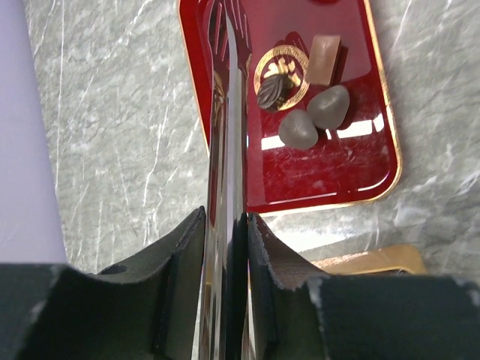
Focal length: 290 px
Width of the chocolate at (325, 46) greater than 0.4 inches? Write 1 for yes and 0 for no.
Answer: 1
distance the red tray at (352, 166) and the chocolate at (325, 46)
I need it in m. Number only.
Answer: 0.097
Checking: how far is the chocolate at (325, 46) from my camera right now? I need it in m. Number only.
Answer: 0.225
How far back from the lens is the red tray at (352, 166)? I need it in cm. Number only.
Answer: 24.1
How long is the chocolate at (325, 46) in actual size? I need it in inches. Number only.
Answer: 1.4
